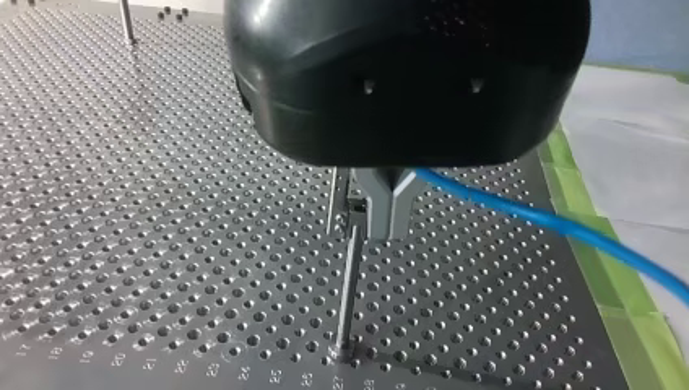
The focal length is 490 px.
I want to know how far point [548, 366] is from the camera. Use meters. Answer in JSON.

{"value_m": 0.339}

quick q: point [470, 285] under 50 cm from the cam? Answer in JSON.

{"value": true}

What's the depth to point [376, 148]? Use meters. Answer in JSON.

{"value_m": 0.090}

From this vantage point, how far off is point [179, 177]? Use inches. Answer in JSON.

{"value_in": 18.4}

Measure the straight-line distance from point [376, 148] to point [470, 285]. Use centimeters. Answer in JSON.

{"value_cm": 32.3}

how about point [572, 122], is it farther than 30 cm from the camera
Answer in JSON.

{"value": true}

